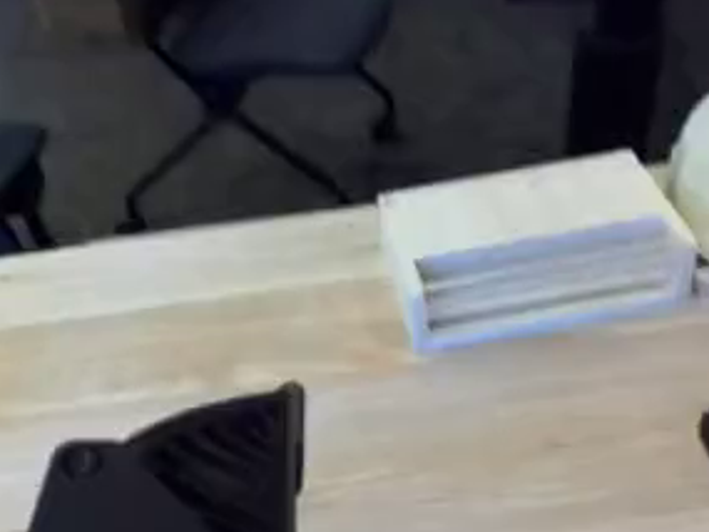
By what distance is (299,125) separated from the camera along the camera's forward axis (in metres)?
2.405

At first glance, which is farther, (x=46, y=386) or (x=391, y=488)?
(x=46, y=386)

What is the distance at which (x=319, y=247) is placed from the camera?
670 millimetres

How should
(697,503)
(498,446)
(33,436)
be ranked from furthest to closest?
(33,436)
(498,446)
(697,503)

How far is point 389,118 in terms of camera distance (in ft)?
7.710

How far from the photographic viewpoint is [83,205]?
213.0cm

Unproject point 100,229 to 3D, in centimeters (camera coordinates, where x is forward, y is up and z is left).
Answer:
(205.9, 8.2, 58.3)

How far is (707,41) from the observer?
2.478 m

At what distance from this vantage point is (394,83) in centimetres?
252.1

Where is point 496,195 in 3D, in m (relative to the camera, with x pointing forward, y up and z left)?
(0.610, 0.046, -0.093)

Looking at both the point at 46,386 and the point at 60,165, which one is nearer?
the point at 46,386

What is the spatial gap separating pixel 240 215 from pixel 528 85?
865 mm

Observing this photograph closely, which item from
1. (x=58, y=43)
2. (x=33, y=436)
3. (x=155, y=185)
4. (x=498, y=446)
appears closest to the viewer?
(x=498, y=446)

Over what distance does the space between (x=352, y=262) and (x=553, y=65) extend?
200.0 cm

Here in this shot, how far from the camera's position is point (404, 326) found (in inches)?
23.61

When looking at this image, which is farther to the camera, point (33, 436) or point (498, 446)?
point (33, 436)

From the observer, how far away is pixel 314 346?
0.593 metres

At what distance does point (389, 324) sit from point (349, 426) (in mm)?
89

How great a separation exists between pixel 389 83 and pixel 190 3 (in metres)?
0.765

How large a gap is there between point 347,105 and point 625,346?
195.6cm

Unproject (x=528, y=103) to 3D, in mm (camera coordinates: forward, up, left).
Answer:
(2382, 414, -443)

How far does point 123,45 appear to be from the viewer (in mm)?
2703

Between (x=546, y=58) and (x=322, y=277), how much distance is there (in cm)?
205.6
